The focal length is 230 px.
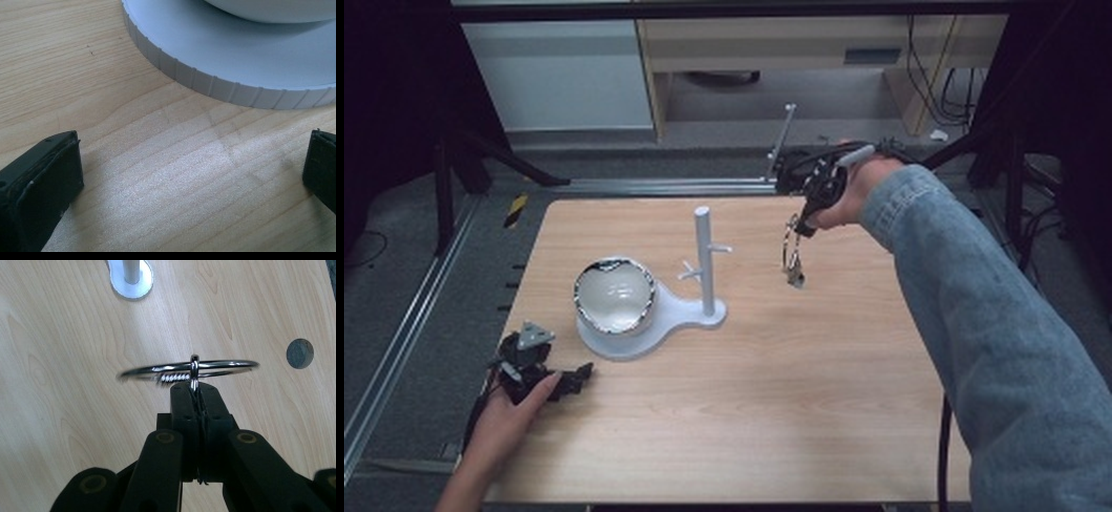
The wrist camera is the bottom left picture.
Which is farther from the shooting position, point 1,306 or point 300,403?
point 300,403

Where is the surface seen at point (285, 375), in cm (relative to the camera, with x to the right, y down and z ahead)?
(19.4, -1.6, 37.0)

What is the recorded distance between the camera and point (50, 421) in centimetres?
32.4

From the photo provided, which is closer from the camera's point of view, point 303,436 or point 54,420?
point 54,420

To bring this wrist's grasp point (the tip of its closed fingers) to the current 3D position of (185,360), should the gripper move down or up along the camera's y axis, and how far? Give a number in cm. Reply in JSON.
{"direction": "up", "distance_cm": 4.5}

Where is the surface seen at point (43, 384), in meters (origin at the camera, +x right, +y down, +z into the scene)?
(-0.173, -0.002, 0.318)

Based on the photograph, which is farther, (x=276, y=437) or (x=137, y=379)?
(x=276, y=437)

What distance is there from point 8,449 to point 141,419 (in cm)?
18.9

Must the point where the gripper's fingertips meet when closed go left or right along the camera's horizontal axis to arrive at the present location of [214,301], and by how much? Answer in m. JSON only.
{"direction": "right", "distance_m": 0.059}

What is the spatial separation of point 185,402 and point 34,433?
1.016 feet

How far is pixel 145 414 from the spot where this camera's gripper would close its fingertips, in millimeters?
236

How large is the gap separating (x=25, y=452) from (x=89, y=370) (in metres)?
0.147

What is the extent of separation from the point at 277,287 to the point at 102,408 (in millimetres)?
324

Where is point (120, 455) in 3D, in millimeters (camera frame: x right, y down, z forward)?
(-71, 104, 342)

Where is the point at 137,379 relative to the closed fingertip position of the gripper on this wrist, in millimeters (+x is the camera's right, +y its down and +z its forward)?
(-54, -16, 222)

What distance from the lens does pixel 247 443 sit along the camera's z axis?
0.221 ft

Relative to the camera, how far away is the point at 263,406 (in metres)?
0.370

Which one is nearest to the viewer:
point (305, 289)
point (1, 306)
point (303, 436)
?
point (1, 306)

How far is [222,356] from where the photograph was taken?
1.149 feet

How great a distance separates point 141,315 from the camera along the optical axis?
32.7 centimetres

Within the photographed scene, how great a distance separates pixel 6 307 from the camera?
0.994ft

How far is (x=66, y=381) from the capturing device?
322mm

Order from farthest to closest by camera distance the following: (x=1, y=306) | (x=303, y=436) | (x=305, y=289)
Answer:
(x=303, y=436)
(x=305, y=289)
(x=1, y=306)

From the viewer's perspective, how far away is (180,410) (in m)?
0.084

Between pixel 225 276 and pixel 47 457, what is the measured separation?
1.218 feet

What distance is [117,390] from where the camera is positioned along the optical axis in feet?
1.089

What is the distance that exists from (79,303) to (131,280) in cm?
8.0
